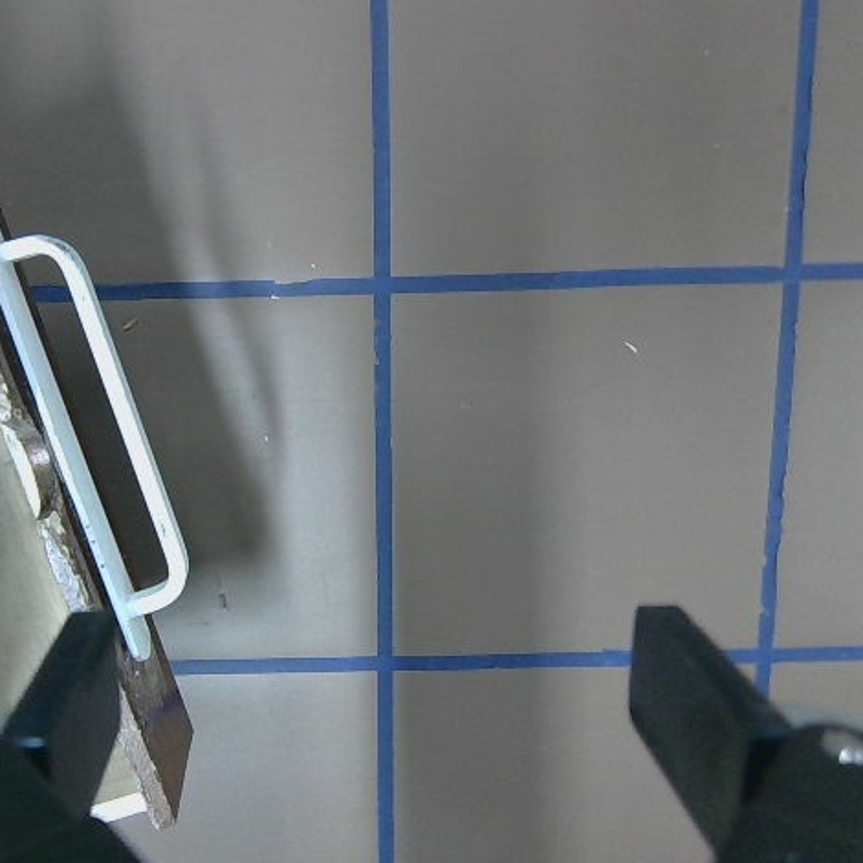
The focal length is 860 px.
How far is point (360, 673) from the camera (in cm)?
54.1
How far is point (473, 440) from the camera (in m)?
0.515
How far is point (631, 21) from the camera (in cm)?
47.3
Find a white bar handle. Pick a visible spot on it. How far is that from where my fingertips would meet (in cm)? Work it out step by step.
Where the fingertips would meet: pixel (372, 628), depth: about 15.9 cm
White bar handle: pixel (132, 605), depth: about 38.5 cm
Forward = object depth - fingertip depth = 38.5 - 15.9 = 22.6 cm
Right of the fingertips: about -9.2 cm
Down from the fingertips: about 4.5 cm
Straight-line distance = sqrt(forward^2 + right^2 + down^2) = sqrt(22.6^2 + (-9.2)^2 + 4.5^2) = 24.8 cm
